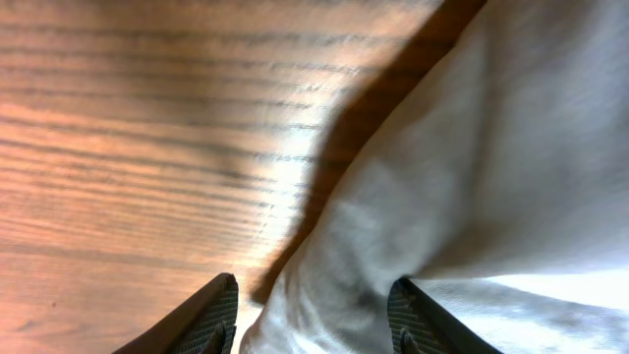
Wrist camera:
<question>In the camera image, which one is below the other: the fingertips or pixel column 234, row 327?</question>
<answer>In the camera image, pixel column 234, row 327 is below the fingertips.</answer>
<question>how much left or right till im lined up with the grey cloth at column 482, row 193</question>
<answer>Close to 0.05 m to the right.</answer>
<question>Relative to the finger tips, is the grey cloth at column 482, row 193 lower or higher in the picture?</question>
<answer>The grey cloth at column 482, row 193 is higher in the picture.</answer>
